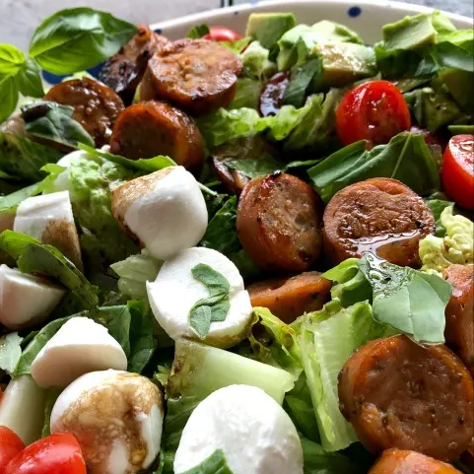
1. how wide would u say the sliced sausage located at (408, 397) is
In centimetres, please. Round it. Tell me briefly.
3 cm or so.
2. Estimate the distance between the camera and the basil leaf located at (378, 165). In centimetres, please. Round it. Tell me briefly.
I'd say 26 cm.
